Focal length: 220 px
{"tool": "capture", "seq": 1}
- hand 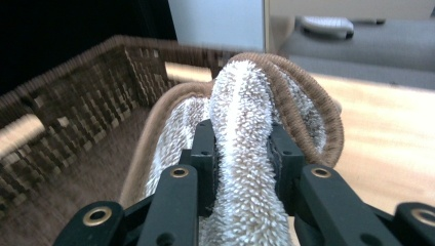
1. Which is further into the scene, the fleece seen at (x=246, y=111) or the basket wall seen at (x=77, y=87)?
the basket wall
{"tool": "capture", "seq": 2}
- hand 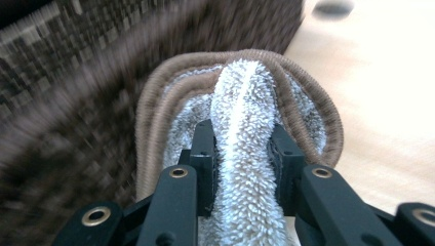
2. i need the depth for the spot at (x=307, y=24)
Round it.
28 cm
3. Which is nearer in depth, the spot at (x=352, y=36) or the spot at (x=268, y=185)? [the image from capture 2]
the spot at (x=268, y=185)
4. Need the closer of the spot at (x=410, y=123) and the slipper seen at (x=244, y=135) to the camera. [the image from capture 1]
the slipper seen at (x=244, y=135)
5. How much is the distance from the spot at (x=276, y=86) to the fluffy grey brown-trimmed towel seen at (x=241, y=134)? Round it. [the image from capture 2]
3 cm
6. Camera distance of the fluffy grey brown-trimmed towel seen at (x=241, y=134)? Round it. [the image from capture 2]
8 cm
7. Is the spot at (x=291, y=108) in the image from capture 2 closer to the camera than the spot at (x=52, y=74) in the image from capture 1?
yes
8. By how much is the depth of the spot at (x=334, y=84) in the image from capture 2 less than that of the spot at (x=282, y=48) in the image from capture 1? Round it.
151 cm
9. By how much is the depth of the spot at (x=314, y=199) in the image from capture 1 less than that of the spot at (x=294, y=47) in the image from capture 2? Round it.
19 cm
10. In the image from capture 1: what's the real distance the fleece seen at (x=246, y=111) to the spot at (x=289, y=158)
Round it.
3 cm
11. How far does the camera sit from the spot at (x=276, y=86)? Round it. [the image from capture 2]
10 cm
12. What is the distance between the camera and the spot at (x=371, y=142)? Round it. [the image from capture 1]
27 cm
